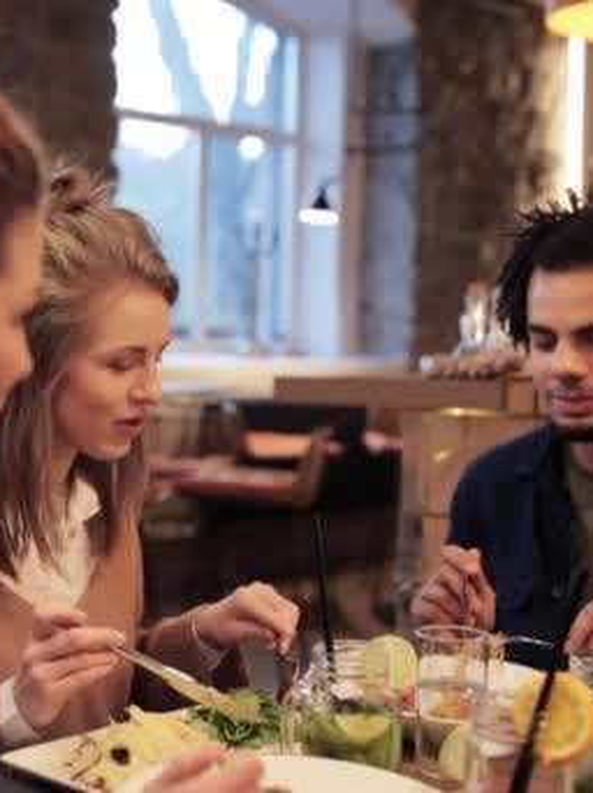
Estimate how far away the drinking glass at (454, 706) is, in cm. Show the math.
Endpoints: (455, 625), (444, 789)
True size ≈ 16.4 cm
Size in the image = √((455 - 444)² + (789 - 625)²) = 164 px
Focal length ≈ 1420 px
Distance = focal length × true size / size in the image = 1420 × 16.4 / 164 = 142.0 cm
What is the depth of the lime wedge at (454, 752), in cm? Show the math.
Endpoints: (459, 723), (453, 780)
True size ≈ 5.6 cm
Size in the image = √((459 - 453)² + (780 - 723)²) = 57 px
Distance = focal length × true size / size in the image = 1420 × 5.6 / 57 = 139.5 cm
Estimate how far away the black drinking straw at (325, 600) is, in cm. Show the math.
Endpoints: (315, 508), (329, 666)
True size ≈ 16.5 cm
Size in the image = √((329 - 315)² + (666 - 508)²) = 159 px
Distance = focal length × true size / size in the image = 1420 × 16.5 / 159 = 147.4 cm
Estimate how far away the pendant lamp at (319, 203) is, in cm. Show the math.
Endpoints: (324, 180), (324, 226)
True size ≈ 22.4 cm
Size in the image = 226 - 180 = 46 px
Distance = focal length × true size / size in the image = 1420 × 22.4 / 46 = 691.5 cm
